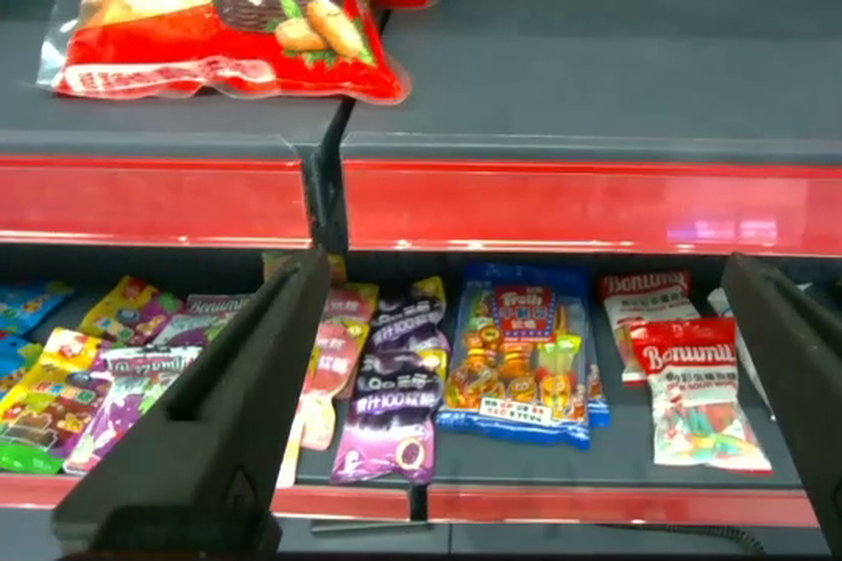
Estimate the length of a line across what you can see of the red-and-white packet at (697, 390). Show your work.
Real span: about 14.4 cm
Opposite edges: (684, 319), (712, 466)
Span in the image = sqrt((712 - 684)^2 + (466 - 319)^2) = 150 px
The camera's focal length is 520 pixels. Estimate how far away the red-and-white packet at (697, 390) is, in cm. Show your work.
Depth = focal length * real span / span in the image = 520 * 14.4 / 150 = 49.9 cm
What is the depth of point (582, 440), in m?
0.452
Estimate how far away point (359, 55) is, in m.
0.223
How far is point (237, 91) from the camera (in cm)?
22.7
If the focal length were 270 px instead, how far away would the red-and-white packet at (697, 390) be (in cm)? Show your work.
Depth = focal length * real span / span in the image = 270 * 14.4 / 150 = 25.9 cm
